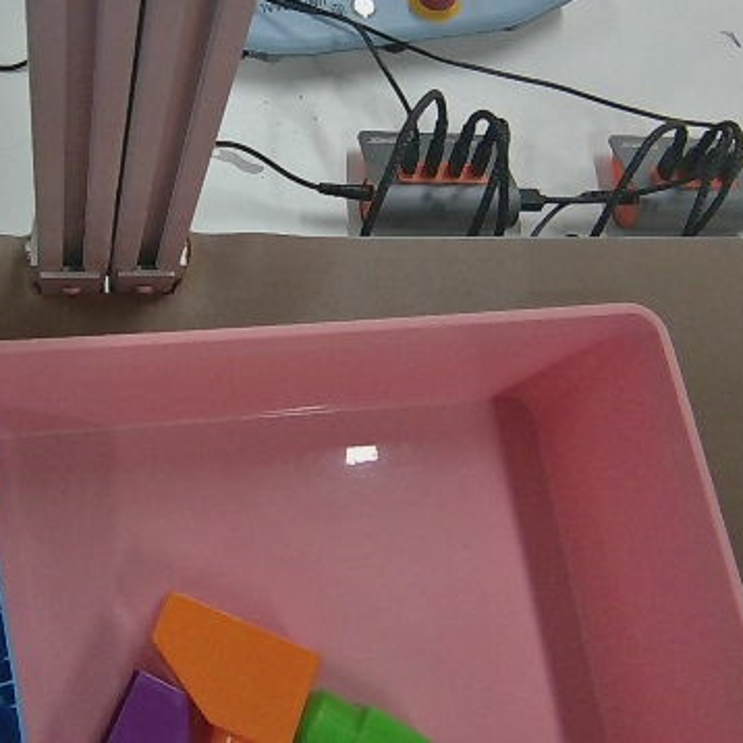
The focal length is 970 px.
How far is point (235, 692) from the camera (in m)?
0.359
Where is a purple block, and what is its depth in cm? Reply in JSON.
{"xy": [152, 712], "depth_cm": 35.2}
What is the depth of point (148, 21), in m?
0.264
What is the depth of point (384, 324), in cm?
35.6
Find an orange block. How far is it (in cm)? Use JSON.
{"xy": [250, 679], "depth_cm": 36.1}
